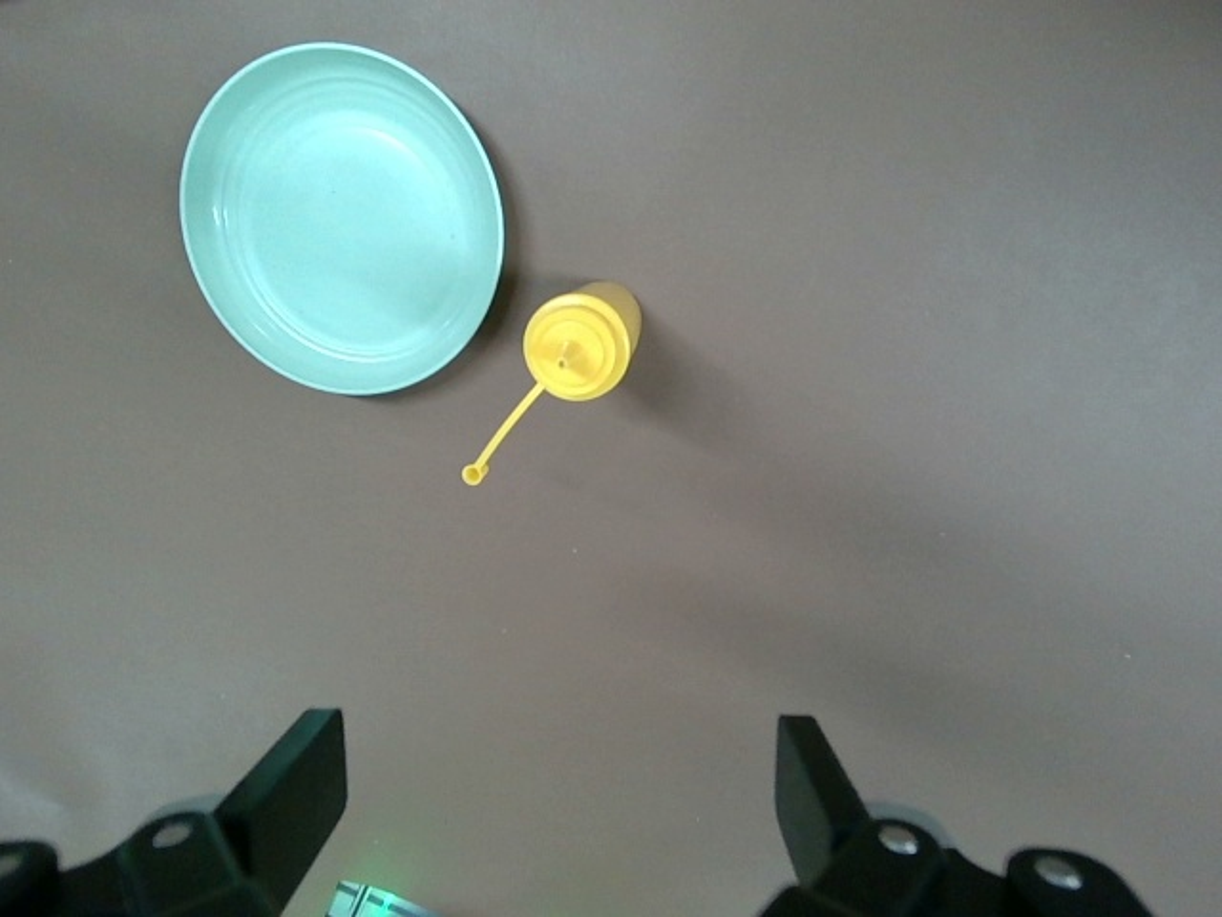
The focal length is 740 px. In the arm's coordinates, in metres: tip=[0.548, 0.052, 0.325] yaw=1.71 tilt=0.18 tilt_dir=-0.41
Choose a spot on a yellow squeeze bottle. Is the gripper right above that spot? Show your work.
Yellow squeeze bottle: pixel (579, 342)
Going straight down, the gripper lands at: (640, 421)
Gap right in the picture ≈ -0.019 m
Gap up in the picture ≈ 0.065 m
Picture right, in the arm's axes = (cos(yaw), sin(yaw)) = (cos(1.71), sin(1.71)) = (-0.139, 0.990)
Picture up, in the arm's axes = (-sin(yaw), cos(yaw)) = (-0.990, -0.139)
Move = gap right · picture right + gap up · picture up = -0.019 · (-0.139, 0.990) + 0.065 · (-0.990, -0.139) = (-0.062, -0.028) m
Target = tip + move = (0.548, 0.052) + (-0.062, -0.028) = (0.486, 0.024) m
Length of the move = √((-0.062)² + (-0.028)²) = 0.068 m
Lined up (within 0.02 m)? 0.068 ≥ 0.02, so no
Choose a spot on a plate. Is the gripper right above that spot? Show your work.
Plate: pixel (340, 199)
Going straight down, the gripper lands at: (640, 421)
Gap right in the picture ≈ -0.183 m
Gap up in the picture ≈ 0.138 m
Picture right, in the arm's axes = (cos(yaw), sin(yaw)) = (cos(1.71), sin(1.71)) = (-0.139, 0.990)
Picture up, in the arm's axes = (-sin(yaw), cos(yaw)) = (-0.990, -0.139)
Move = gap right · picture right + gap up · picture up = -0.183 · (-0.139, 0.990) + 0.138 · (-0.990, -0.139) = (-0.111, -0.200) m
Target = tip + move = (0.548, 0.052) + (-0.111, -0.200) = (0.437, -0.148) m
Length of the move = √((-0.111)² + (-0.200)²) = 0.229 m
Lined up (within 0.02 m)? 0.229 ≥ 0.02, so no
